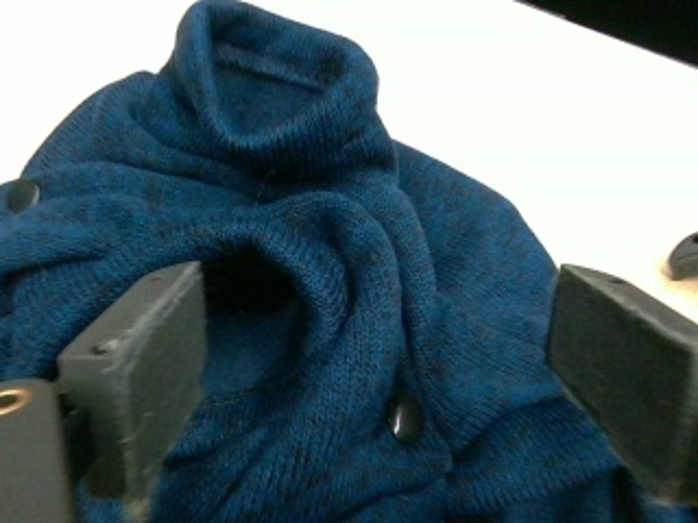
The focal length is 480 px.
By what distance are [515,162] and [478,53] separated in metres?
0.07

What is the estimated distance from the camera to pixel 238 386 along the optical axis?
10.9 centimetres

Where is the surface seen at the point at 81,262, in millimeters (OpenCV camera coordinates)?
(-65, 0, 113)

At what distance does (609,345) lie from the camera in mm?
84

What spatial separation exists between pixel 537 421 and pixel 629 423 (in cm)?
3.7

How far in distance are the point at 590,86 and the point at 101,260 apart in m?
0.25

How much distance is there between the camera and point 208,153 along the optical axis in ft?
0.50

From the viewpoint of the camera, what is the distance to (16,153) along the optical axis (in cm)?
18.5

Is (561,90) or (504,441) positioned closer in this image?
(504,441)

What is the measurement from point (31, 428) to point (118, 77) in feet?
0.65

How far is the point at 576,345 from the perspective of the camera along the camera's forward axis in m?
0.09

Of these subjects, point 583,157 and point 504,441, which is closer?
point 504,441

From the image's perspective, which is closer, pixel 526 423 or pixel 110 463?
pixel 110 463

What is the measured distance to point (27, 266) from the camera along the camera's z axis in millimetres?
112

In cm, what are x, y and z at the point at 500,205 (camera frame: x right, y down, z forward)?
(5.6, -2.1, 17.7)

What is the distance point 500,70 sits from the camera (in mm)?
248

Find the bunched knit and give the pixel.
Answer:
[310, 249]

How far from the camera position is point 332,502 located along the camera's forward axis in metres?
0.11
